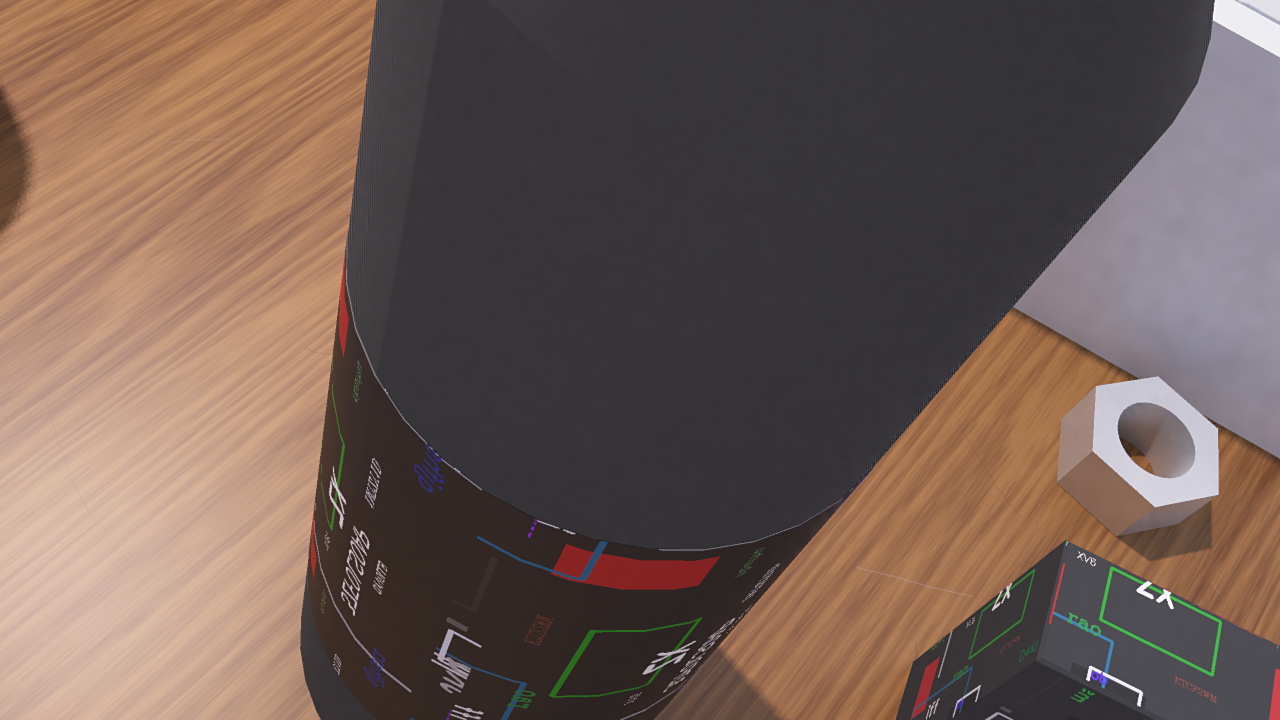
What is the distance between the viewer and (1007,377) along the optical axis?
1.371ft

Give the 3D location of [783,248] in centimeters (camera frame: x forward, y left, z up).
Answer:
(12.9, -1.3, 1.0)

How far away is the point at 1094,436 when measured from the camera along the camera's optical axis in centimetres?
38.8

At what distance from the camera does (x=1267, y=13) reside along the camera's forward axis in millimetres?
539

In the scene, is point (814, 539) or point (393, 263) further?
point (814, 539)

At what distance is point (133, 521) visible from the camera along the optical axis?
12.97 inches

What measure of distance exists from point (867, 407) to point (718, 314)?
31mm

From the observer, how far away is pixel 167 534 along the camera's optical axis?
330 mm

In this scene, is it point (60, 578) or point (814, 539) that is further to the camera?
point (814, 539)

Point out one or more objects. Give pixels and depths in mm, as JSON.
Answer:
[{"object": "nut", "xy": [1157, 437], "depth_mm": 409}]

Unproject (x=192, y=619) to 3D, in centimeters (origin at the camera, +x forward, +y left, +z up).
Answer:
(32.1, 10.3, -6.0)

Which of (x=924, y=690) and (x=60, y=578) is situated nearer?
(x=60, y=578)

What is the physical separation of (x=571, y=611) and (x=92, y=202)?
22.8 centimetres

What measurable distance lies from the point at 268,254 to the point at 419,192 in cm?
23.6

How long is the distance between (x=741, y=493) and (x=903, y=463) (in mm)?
228

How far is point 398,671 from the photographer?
0.25m

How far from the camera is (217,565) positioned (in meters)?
0.33

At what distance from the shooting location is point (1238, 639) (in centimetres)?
29.2
